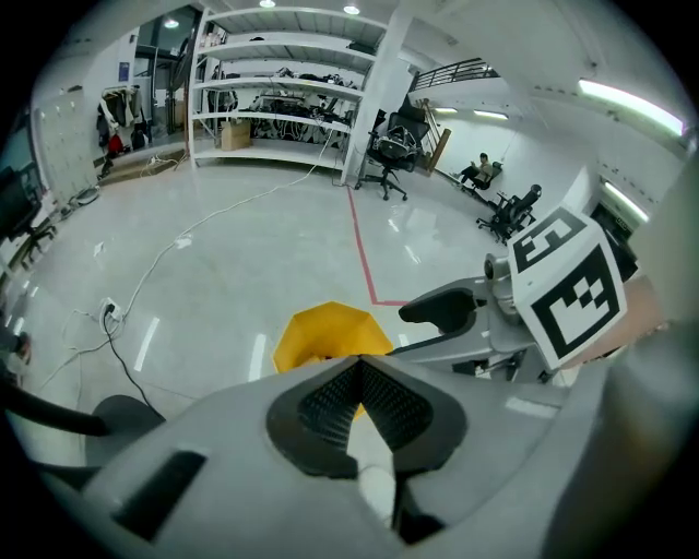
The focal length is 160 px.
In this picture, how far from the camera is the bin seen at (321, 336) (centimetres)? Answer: 43.9 centimeters
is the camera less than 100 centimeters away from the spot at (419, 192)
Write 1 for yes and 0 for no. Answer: 0
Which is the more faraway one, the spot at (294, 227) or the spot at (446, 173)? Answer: the spot at (446, 173)
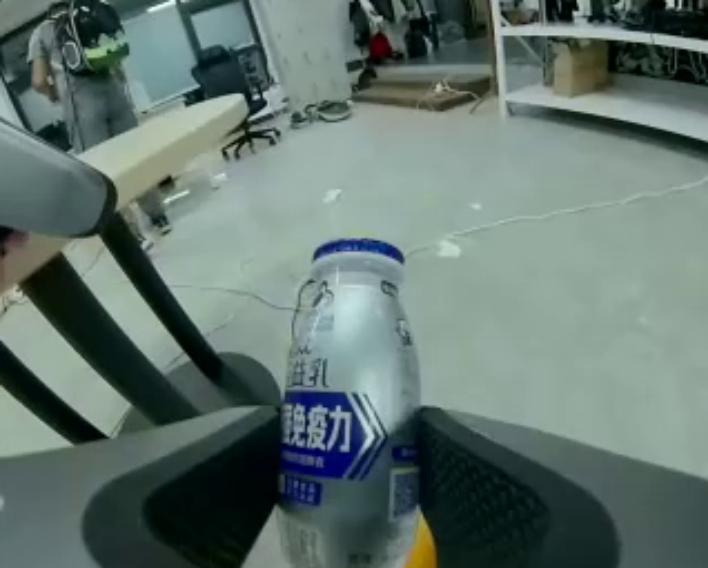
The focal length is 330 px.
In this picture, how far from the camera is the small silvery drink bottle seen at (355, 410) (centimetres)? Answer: 8.8 centimeters
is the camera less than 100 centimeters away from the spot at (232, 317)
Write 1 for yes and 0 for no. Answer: 0
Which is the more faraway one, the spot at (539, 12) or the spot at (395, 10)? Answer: the spot at (395, 10)
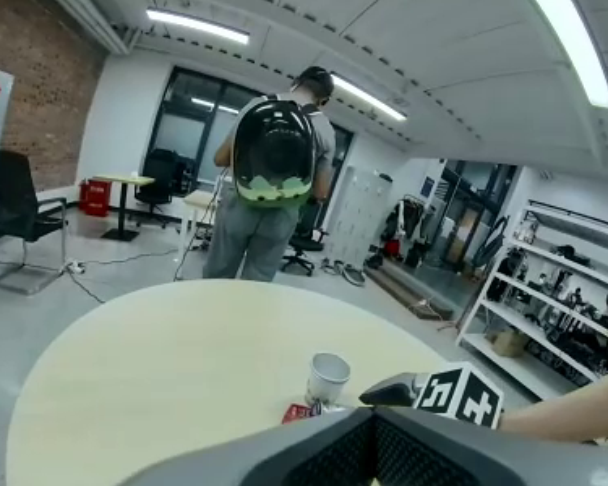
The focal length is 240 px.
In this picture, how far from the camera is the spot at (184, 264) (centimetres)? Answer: 289.3 centimeters
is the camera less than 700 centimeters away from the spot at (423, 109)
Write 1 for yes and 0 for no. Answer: 1
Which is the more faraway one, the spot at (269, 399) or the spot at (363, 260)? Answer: the spot at (363, 260)
